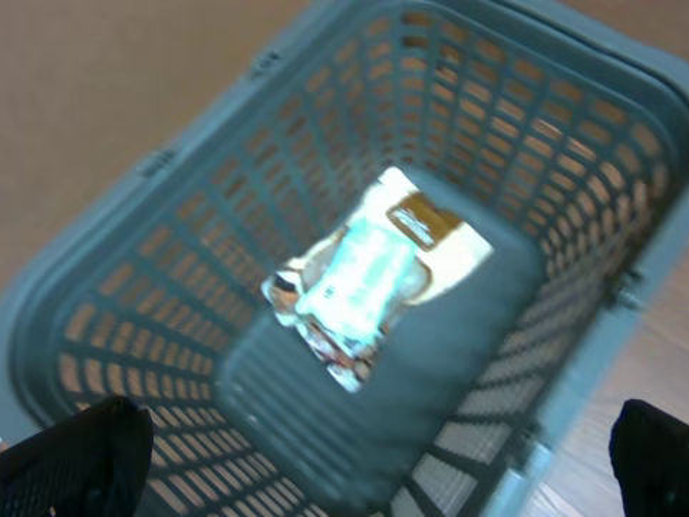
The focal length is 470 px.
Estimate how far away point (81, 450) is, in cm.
7.7
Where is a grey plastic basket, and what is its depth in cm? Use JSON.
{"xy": [561, 129], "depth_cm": 38.9}
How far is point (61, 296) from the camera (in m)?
0.29
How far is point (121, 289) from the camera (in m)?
0.33
